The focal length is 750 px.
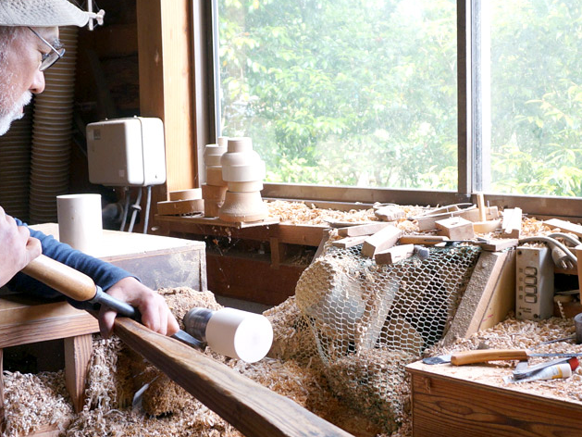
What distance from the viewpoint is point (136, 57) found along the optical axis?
3882mm

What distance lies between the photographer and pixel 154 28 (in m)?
3.52

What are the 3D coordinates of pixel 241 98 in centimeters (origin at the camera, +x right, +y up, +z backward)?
(-24, 58, -358)

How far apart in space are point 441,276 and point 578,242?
1.33ft

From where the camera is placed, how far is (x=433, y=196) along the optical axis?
9.41 feet

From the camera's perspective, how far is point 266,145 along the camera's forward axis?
138 inches

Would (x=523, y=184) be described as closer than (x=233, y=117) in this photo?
Yes

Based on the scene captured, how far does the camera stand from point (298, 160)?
338cm

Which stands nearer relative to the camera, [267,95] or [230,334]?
[230,334]

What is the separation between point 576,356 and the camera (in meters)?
1.88

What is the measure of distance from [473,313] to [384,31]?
131cm

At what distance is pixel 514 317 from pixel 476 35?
1.03m

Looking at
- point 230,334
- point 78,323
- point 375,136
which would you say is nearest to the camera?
point 230,334

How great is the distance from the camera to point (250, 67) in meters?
3.52

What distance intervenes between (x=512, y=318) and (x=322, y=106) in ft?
4.52

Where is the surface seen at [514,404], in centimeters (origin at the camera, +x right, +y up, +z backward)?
(51, -43, -177)

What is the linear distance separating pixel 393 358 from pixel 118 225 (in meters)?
1.88

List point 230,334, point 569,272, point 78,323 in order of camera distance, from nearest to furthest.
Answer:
point 230,334 → point 78,323 → point 569,272

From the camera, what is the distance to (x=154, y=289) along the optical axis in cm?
203

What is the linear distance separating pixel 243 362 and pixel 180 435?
32 cm

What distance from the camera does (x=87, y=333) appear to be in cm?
185

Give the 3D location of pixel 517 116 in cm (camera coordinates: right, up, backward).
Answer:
(79, 36, -262)

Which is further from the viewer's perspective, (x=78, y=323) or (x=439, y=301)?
(x=439, y=301)
